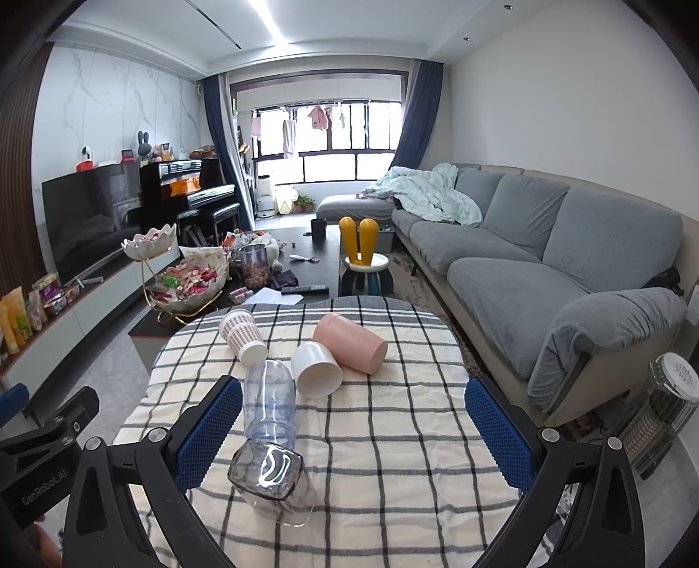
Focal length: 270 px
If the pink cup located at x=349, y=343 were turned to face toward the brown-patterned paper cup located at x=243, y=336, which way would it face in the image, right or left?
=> left
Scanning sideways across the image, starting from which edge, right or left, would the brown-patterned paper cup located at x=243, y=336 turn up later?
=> right
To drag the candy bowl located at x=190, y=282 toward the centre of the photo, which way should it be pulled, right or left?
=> right
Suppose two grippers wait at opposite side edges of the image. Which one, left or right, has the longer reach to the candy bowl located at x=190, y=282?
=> right
